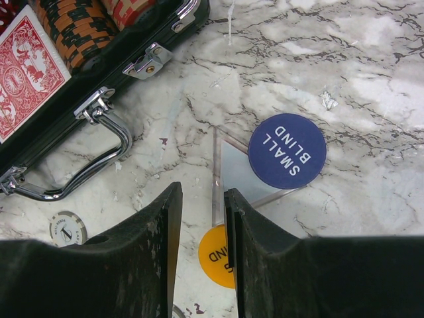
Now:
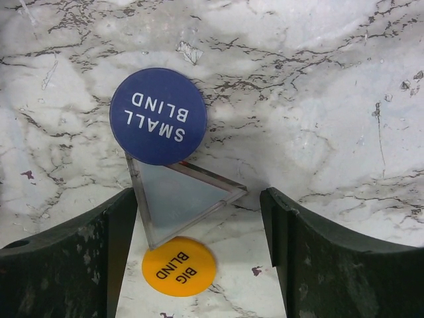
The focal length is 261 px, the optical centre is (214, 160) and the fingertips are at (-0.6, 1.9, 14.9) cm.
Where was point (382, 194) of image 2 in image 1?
out of view
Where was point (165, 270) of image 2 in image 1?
[218, 253]
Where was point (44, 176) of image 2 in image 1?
[174, 146]
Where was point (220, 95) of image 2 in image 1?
[337, 139]
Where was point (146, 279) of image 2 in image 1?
[199, 257]
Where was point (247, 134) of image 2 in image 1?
[345, 178]
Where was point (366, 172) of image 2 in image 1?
out of view
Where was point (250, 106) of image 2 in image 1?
[358, 157]
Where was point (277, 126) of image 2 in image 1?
[374, 181]
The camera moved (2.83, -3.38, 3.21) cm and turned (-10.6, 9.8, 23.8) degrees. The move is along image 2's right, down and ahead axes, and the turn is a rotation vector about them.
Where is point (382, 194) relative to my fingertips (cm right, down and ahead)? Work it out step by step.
In image 1: out of view, so can't triangulate
Estimated depth ≈ 15.1 cm
Right of the camera ≈ 9.9 cm
Down from the camera ≈ 2.0 cm
From the fingertips = (right, down, depth) − fingertips = (9.9, 2.0, 15.1) − (-0.6, 1.9, 14.9) = (10.5, 0.1, 0.2) cm
If I closed now, would that point be between the fingertips? no
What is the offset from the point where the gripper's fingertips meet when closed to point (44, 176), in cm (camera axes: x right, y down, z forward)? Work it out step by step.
In image 1: (174, 146)
Lens distortion: small
With the camera's turn undone = (174, 146) rotated by (10.6, -9.8, -23.8) degrees = (114, 124)
Shift in x = 114 − 44 = 70 px
Pixels from centre = 114 − 214 = -100 px
Depth = (focal length × move right − pixels from centre × move ahead) / shift = (261 × 2.83 − (-100) × 3.21) / 70 = (738.63 − (-321)) / 70 = 1059.63 / 70 = 15.1 cm
Right of the camera = (x − centre x) × depth / focal length = (44 − 214) × 15.1 / 261 = -9.8 cm
Down from the camera = (y − centre y) × depth / focal length = (176 − 160) × 15.1 / 261 = 0.9 cm
From the fingertips = (right, down, depth) − fingertips = (-9.8, 0.9, 15.1) − (-0.6, 1.9, 14.9) = (-9.2, -1.0, 0.2) cm
If I closed now, would that point be between the fingertips? no
